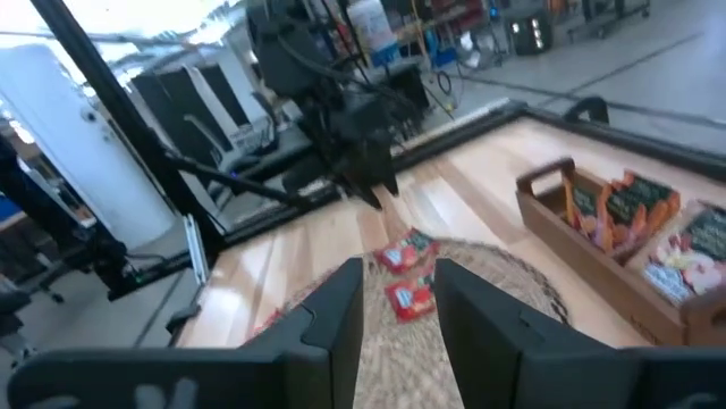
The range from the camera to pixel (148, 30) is 142.7 in.
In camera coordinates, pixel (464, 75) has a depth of 179.6 in.
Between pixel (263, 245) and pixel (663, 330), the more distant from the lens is pixel (263, 245).
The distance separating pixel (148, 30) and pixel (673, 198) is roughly 175.1 in.
